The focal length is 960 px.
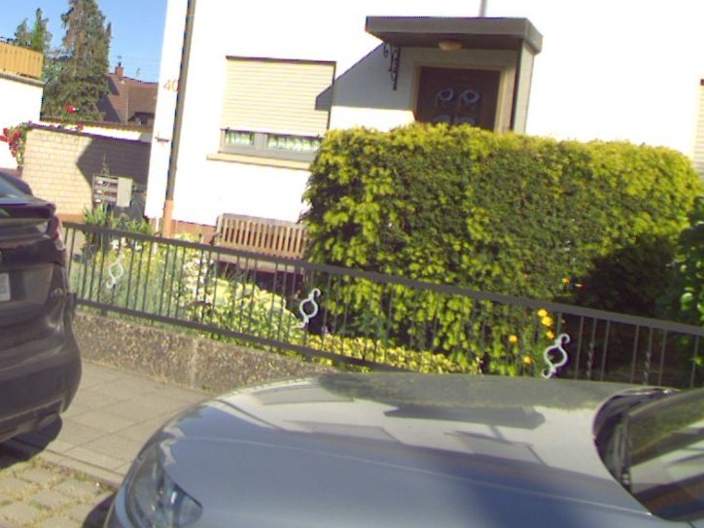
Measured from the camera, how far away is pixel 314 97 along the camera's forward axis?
12385 millimetres

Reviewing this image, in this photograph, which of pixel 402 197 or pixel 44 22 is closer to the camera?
pixel 402 197

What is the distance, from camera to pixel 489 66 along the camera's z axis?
38.1 ft

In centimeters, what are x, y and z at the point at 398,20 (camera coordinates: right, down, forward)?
(49, -257, 1076)

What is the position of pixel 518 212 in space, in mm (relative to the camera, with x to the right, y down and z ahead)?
(1084, -348, 6867)

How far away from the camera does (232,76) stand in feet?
41.7

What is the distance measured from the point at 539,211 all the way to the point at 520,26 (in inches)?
158

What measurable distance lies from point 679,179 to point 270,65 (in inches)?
251

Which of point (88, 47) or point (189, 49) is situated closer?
point (189, 49)

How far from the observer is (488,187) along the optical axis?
6837 millimetres

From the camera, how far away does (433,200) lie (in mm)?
6950

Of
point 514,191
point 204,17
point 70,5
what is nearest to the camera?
point 514,191

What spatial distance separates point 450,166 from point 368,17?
5.70 m

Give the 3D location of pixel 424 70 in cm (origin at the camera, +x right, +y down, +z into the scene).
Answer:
(84, -226, 1197)

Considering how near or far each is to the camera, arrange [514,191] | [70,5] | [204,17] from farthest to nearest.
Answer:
[70,5]
[204,17]
[514,191]

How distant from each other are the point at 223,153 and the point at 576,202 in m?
6.76

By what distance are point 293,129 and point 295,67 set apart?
30.5 inches

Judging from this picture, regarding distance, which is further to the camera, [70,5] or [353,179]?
[70,5]

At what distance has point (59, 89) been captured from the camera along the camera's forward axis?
4365cm

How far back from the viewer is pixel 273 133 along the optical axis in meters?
12.6

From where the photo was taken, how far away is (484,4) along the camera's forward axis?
11569 mm

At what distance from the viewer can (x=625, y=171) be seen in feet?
23.3

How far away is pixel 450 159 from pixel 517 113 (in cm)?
420
